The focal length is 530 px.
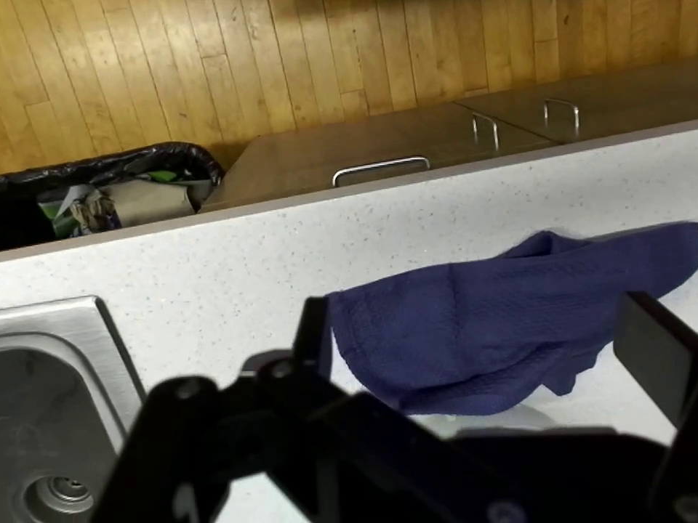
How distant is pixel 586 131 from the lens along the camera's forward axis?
63.9 centimetres

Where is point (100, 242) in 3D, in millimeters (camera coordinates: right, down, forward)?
(-205, -15, 450)

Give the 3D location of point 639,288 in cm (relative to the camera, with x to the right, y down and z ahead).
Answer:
(24.6, 2.3, 43.8)

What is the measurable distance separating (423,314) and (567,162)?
17.9 cm

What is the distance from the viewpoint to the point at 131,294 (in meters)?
0.467

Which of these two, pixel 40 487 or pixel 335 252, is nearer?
pixel 335 252

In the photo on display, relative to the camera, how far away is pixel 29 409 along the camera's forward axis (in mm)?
655

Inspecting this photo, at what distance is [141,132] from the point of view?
128.1 cm

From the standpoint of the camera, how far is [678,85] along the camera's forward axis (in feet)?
2.662

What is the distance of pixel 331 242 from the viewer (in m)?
0.457

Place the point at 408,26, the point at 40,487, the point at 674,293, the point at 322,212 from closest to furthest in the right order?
1. the point at 322,212
2. the point at 674,293
3. the point at 40,487
4. the point at 408,26

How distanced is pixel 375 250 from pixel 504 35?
3.142 ft

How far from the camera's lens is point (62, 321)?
18.50 inches

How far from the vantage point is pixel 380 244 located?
0.459m

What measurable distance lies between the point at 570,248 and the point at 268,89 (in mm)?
969

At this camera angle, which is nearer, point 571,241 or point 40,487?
point 571,241

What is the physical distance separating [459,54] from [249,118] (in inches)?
20.25

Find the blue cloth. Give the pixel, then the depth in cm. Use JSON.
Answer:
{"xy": [486, 319], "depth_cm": 44.2}
